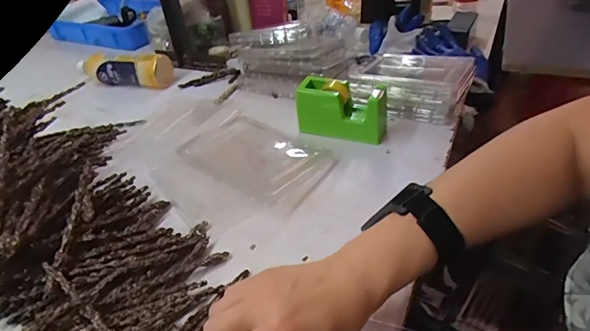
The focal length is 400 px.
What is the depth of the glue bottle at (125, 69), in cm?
84.9
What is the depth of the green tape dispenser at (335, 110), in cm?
60.6
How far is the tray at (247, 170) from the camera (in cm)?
56.2
